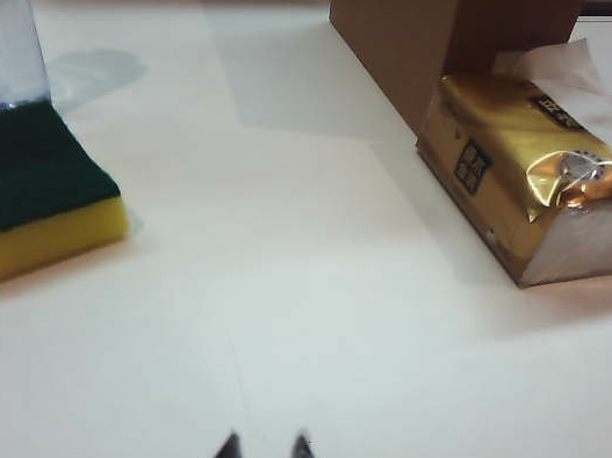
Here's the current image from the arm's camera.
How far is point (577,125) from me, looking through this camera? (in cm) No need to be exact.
28 cm

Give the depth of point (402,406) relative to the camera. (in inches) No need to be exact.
9 in

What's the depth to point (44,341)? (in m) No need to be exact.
0.23 m

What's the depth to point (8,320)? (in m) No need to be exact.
0.23 m

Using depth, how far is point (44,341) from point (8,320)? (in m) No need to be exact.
0.02 m

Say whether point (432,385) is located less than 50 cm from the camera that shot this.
yes

